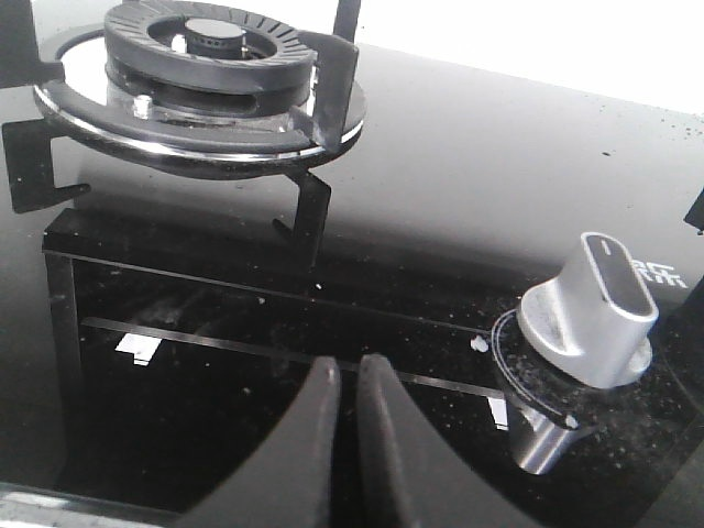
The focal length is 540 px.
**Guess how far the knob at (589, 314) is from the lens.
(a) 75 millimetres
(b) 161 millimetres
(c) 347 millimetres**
(b)

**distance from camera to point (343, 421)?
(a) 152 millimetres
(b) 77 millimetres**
(a)

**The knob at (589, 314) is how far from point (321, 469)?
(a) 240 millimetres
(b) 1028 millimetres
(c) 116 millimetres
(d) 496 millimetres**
(c)

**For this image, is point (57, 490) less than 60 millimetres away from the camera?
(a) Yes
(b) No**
(b)

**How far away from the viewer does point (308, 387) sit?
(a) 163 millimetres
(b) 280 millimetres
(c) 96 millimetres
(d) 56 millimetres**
(c)

